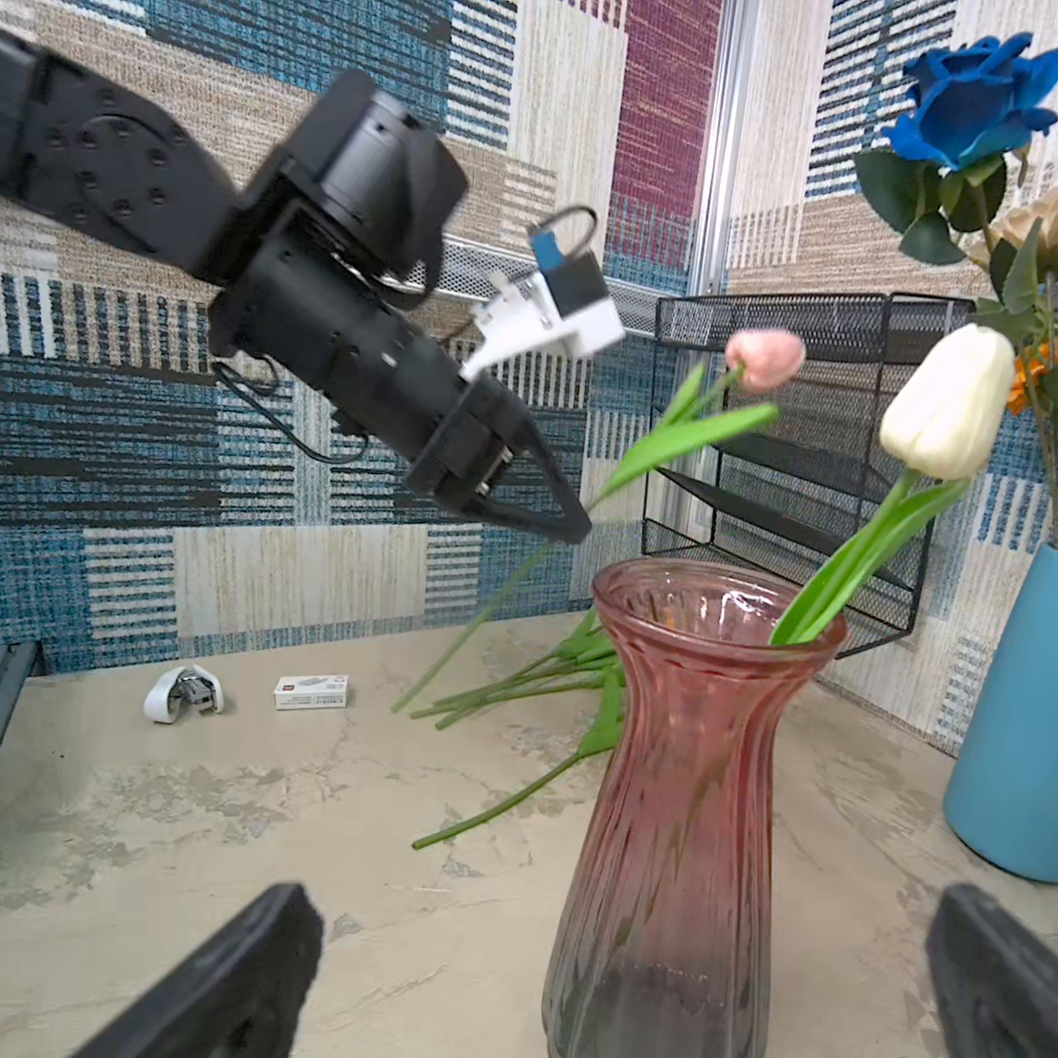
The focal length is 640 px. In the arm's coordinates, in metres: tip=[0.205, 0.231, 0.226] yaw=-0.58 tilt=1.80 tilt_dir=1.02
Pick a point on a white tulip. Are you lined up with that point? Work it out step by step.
White tulip: at (940, 421)
Where the gripper would land, going straight down: below the picture
Error right in the picture ≈ 0.093 m
Error up in the picture ≈ 0.122 m
Picture right, in the arm's axes = (cos(yaw), sin(yaw)) = (cos(-0.58), sin(-0.58)) = (0.836, -0.548)
Picture up, in the arm's axes = (-sin(yaw), cos(yaw)) = (0.548, 0.836)
Move = error right × picture right + error up × picture up = 0.093 × (0.836, -0.548) + 0.122 × (0.548, 0.836) = (0.145, 0.051) m
New position = tip + move = (0.205, 0.231) + (0.145, 0.051) = (0.350, 0.282) m
Length of the move = √(0.145² + 0.051²) = 0.154 m
Lined up (within 0.02 m)? 0.154 ≥ 0.02, so no
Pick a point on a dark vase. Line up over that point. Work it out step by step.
Dark vase: at (662, 955)
Where the gripper would land, going straight down: below the picture
Error right in the picture ≈ 0.035 m
Error up in the picture ≈ 0.131 m
Picture right, in the arm's axes = (cos(yaw), sin(yaw)) = (cos(-0.58), sin(-0.58)) = (0.836, -0.548)
Picture up, in the arm's axes = (-sin(yaw), cos(yaw)) = (0.548, 0.836)
Move = error right × picture right + error up × picture up = 0.035 × (0.836, -0.548) + 0.131 × (0.548, 0.836) = (0.101, 0.090) m
New position = tip + move = (0.205, 0.231) + (0.101, 0.090) = (0.306, 0.321) m
Length of the move = √(0.101² + 0.090²) = 0.135 m
Already lined up (within 0.02 m)? 0.135 ≥ 0.02, so no
